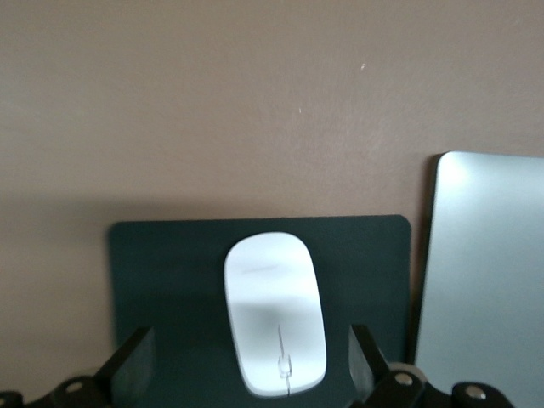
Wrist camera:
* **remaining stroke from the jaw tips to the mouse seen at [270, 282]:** 5.0 cm
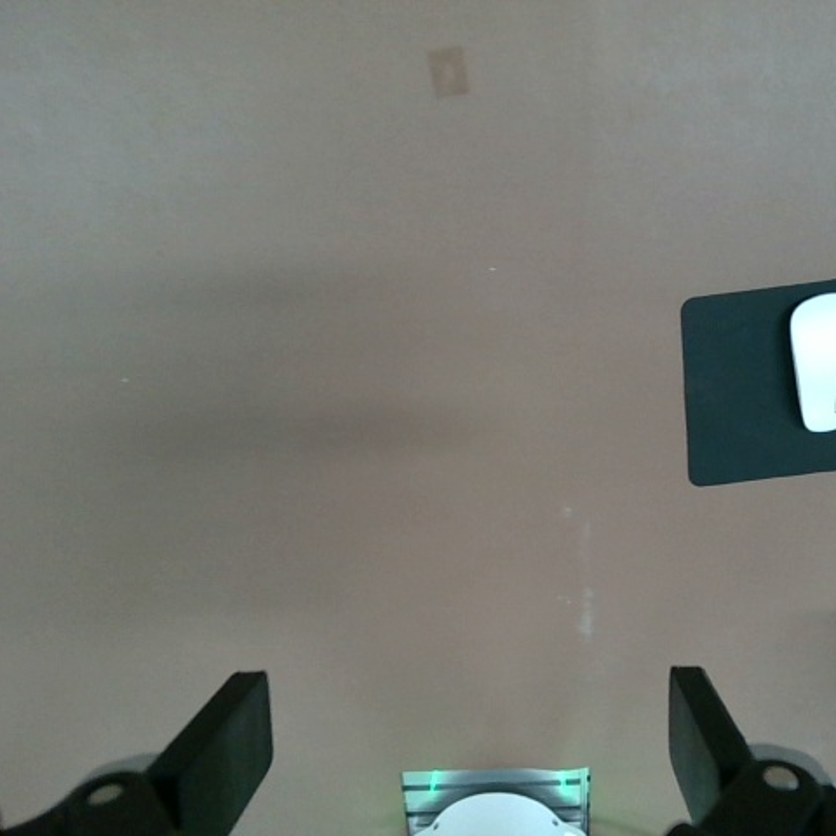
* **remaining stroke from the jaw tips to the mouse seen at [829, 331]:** 36.0 cm
